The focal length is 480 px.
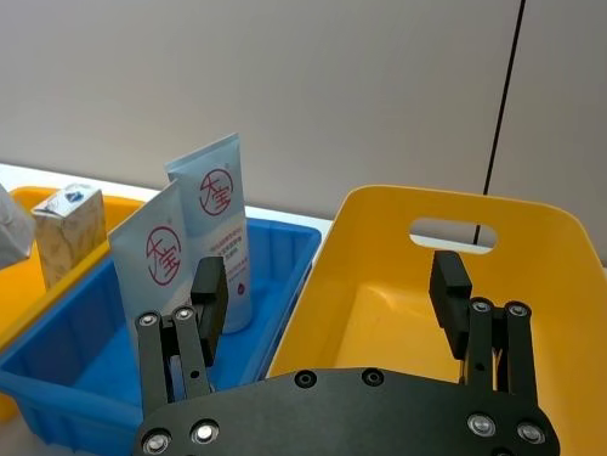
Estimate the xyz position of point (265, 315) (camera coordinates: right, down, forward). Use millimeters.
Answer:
(-36, 83, 458)

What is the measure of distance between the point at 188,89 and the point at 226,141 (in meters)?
0.231

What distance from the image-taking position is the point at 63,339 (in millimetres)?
378

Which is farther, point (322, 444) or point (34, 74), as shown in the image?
point (34, 74)

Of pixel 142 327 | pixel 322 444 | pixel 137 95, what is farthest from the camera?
pixel 137 95

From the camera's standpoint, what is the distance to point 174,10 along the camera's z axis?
516 mm

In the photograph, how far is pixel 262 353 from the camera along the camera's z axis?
0.351m

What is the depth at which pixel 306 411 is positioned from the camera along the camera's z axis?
11.2cm

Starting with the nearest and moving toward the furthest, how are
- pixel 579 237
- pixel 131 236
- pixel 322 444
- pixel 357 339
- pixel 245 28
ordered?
pixel 322 444
pixel 131 236
pixel 579 237
pixel 357 339
pixel 245 28

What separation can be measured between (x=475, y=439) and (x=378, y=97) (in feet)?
1.397

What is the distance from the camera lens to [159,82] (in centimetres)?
57.4

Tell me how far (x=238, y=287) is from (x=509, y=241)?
0.788 feet

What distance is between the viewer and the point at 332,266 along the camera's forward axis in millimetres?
398

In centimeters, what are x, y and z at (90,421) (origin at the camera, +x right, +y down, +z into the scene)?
(-13.0, 11.8, 29.4)

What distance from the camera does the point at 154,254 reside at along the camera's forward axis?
0.961ft

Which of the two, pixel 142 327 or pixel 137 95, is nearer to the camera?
pixel 142 327

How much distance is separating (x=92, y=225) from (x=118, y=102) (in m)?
0.222

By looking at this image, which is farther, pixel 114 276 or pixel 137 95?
pixel 137 95

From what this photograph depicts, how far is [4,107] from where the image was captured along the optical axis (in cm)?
68.7

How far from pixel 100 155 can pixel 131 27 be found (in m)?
0.203

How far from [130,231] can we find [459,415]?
0.213 meters

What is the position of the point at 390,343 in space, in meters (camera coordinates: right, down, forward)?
(0.077, 0.102, 0.423)

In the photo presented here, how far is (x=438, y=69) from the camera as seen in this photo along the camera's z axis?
451mm
